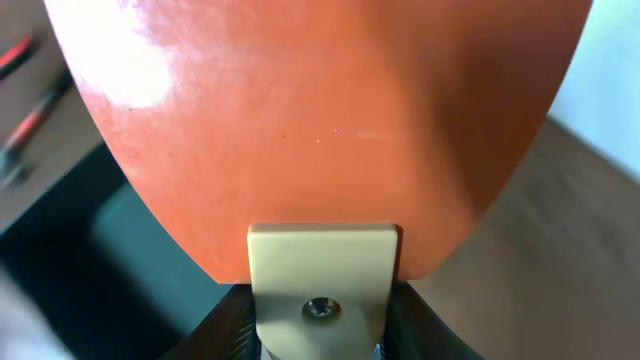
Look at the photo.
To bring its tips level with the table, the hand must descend 26 centimetres.
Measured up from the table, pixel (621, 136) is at 6 centimetres.
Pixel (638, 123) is 9 centimetres above the table.
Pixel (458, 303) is 0 centimetres above the table.
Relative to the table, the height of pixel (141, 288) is 0 centimetres.
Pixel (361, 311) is 27 centimetres above the table.
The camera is 36 centimetres above the table.
